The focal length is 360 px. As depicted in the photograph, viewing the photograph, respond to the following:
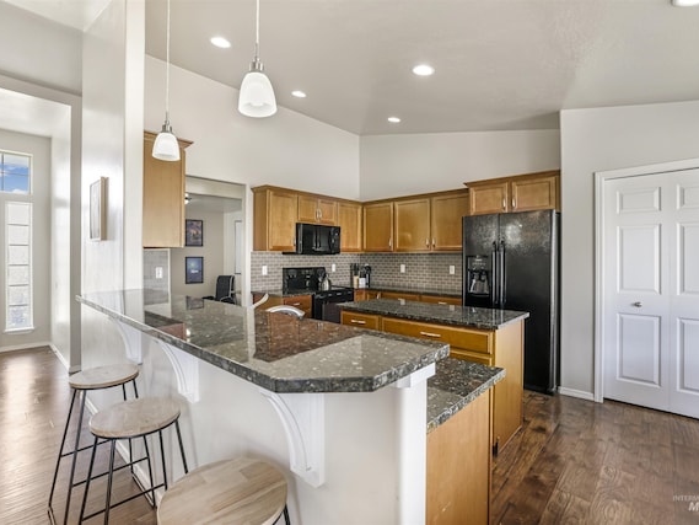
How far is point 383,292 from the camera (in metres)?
5.26

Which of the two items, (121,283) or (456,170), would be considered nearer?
(121,283)

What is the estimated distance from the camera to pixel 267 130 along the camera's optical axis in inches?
186

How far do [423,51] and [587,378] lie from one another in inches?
131

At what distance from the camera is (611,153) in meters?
3.42

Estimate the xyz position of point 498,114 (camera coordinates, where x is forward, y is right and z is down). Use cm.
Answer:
(404, 163, -162)

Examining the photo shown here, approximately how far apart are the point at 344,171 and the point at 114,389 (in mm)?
4302

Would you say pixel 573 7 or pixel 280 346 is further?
pixel 573 7

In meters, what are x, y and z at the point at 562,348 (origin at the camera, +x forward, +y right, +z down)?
(3.70, 2.13, 0.86)

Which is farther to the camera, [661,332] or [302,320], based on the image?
[661,332]

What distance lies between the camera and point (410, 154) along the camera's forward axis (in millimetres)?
5424

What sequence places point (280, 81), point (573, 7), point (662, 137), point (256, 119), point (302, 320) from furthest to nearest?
point (256, 119) → point (280, 81) → point (662, 137) → point (573, 7) → point (302, 320)

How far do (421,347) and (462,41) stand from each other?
2525 mm

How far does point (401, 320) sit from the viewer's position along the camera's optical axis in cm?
278

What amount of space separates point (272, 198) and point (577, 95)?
325 cm

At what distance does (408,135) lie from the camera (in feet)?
17.8

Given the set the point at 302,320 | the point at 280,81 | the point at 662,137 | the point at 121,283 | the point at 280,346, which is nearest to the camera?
the point at 280,346

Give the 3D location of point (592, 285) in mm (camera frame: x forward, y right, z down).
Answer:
(3526, 2314, 223)

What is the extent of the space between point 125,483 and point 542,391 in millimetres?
3613

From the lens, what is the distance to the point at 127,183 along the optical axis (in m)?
2.47

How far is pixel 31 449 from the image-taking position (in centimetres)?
255

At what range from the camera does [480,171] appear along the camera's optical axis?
4.80 meters

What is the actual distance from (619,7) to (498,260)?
2286 millimetres
